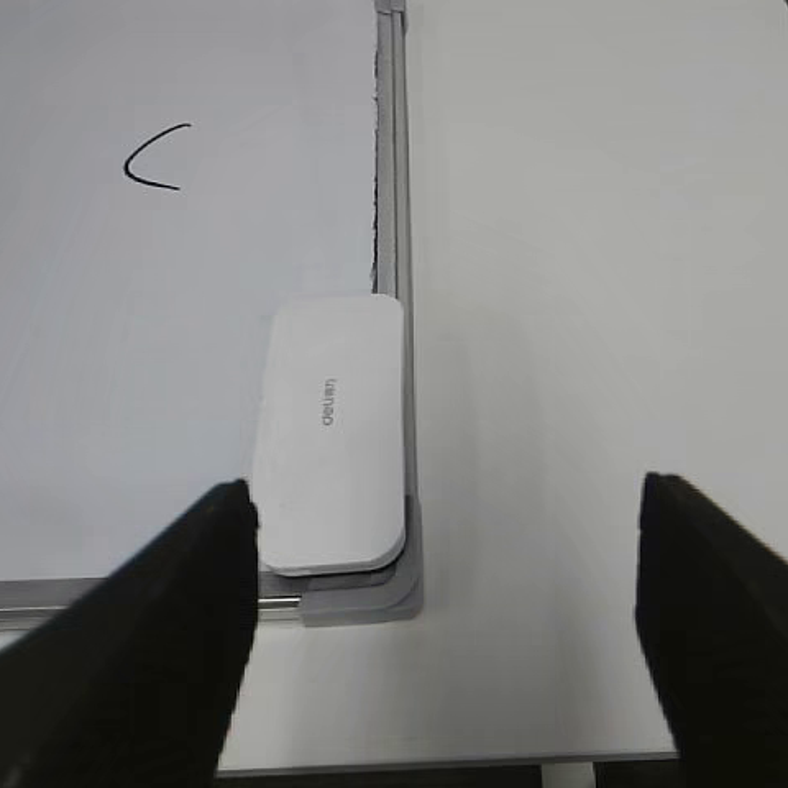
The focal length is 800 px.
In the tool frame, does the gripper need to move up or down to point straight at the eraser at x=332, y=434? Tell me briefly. It's down in the gripper's frame.
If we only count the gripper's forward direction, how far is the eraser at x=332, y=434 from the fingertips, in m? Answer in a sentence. Projected onto the approach axis, the distance from the fingertips to the eraser at x=332, y=434 comes to 0.195 m.
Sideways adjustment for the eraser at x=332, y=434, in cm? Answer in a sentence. I need to move sideways to line up with the eraser at x=332, y=434, and the move is 4.4 cm to the left.
